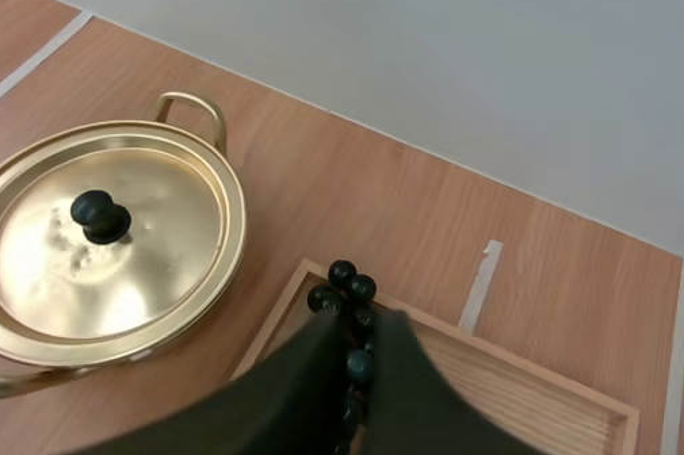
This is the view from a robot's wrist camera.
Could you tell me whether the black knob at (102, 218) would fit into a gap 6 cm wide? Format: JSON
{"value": true}
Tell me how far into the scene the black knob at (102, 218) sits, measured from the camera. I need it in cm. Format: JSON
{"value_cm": 30.3}
